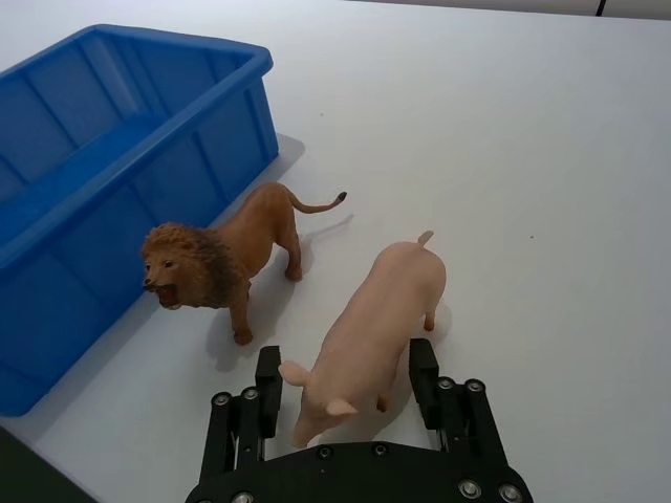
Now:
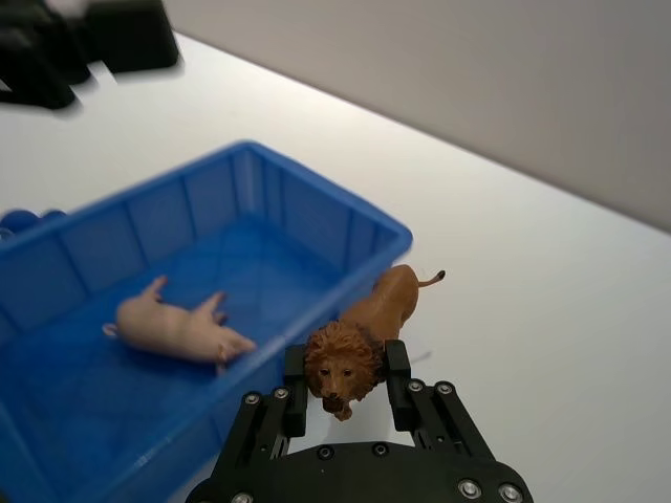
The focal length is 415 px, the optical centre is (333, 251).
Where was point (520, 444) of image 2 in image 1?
[435, 231]
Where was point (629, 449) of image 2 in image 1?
[551, 203]
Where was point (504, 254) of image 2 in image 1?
[408, 75]
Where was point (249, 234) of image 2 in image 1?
[134, 132]
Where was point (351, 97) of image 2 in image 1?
out of view
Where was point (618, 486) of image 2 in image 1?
[540, 238]
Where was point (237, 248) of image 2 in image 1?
[123, 147]
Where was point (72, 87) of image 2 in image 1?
out of view
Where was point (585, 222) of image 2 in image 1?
[494, 24]
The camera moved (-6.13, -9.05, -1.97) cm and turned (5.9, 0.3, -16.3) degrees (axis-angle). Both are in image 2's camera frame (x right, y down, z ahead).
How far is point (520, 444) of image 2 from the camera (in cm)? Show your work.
Match in image 1: (435, 231)
Lens distortion: small
Without the rotation = (435, 231) rotated by (-5.9, -0.3, 16.3) degrees = (429, 302)
Shift in y = 302 - 444 = -142 px
Pixels from centre = 302 - 251 = 51 px
Depth = (focal length * move down - pixels from centre * move ahead) / shift = (415 * (-9.05) - 51 * (-1.97)) / (-142) = (-3755.75 - (-100.47)) / (-142) = -3655.28 / (-142) = 25.7 cm
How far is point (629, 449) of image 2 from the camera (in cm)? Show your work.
Match in image 1: (551, 203)
Lens distortion: small
Without the rotation = (551, 203) rotated by (-5.9, -0.3, 16.3) degrees = (547, 308)
Shift in y = 308 - 449 = -141 px
Pixels from centre = 308 - 251 = 57 px
Depth = (focal length * move down - pixels from centre * move ahead) / shift = (415 * (-9.05) - 57 * (-1.97)) / (-141) = (-3755.75 - (-112.29)) / (-141) = -3643.46 / (-141) = 25.8 cm
